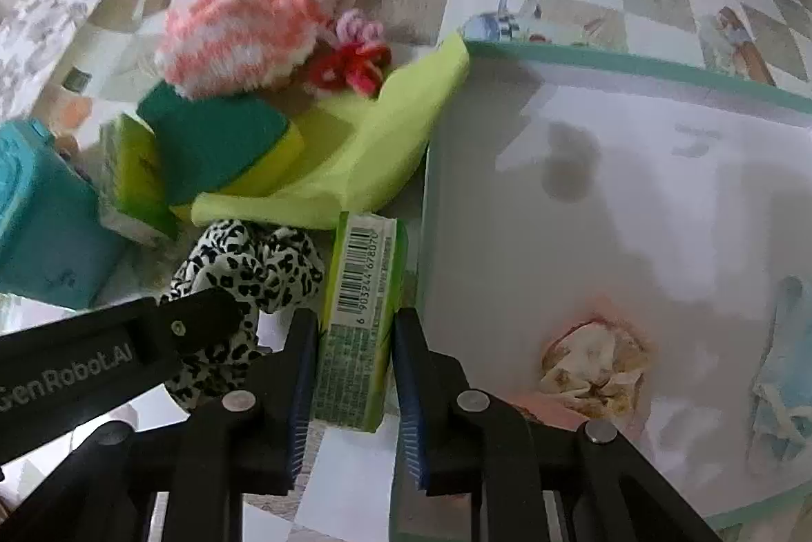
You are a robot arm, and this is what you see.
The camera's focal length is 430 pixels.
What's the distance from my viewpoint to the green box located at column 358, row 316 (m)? Roughly 0.114 m.
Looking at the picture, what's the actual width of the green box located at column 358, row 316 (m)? Roughly 0.020 m.
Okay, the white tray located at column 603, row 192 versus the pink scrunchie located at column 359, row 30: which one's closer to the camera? The white tray.
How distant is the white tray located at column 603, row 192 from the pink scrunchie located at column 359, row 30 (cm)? Roughly 15.6 cm.
